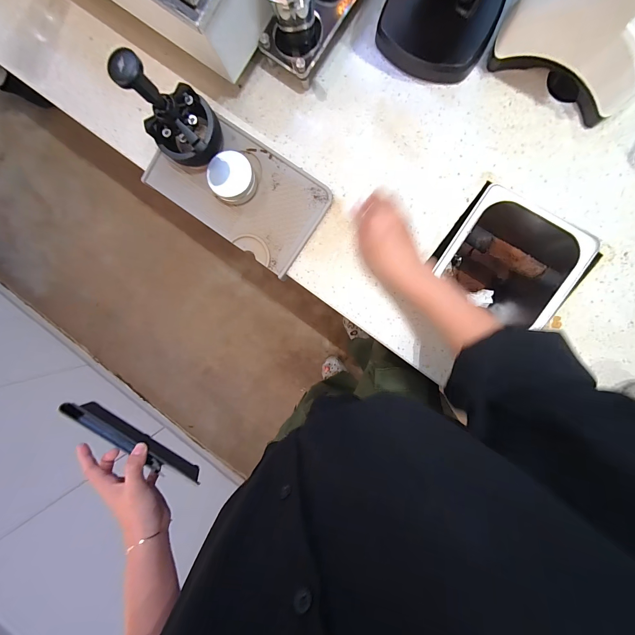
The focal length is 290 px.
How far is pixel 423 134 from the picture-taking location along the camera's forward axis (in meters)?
0.395

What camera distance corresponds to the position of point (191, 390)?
1.296m

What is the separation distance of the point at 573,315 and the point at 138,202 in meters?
1.493

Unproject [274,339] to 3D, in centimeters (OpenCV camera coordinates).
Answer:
(-18.3, 9.2, 124.5)

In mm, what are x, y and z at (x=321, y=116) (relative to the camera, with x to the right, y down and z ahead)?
(5, -283, 410)

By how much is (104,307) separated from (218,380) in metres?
0.623

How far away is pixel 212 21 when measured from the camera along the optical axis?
0.321 metres

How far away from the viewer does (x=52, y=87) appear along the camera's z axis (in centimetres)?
44.7

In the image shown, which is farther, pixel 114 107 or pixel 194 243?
pixel 194 243

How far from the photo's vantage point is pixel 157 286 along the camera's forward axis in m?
1.294

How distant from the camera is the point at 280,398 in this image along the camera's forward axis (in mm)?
1268

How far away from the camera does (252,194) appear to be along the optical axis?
0.423 metres

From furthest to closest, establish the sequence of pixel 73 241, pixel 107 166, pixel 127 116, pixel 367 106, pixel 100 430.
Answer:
pixel 73 241
pixel 107 166
pixel 127 116
pixel 367 106
pixel 100 430

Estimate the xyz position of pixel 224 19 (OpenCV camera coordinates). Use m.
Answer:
(-0.106, -0.338, 0.330)

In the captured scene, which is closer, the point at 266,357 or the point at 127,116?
the point at 127,116

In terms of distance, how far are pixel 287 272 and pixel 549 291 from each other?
14.08 inches

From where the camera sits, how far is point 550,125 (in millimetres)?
374

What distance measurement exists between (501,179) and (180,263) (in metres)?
1.238

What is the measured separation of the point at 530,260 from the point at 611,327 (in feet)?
0.428

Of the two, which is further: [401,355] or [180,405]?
[180,405]

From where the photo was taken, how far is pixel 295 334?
1230 mm

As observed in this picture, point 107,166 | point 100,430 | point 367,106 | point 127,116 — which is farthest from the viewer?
point 107,166

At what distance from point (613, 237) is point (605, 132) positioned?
13.0 cm
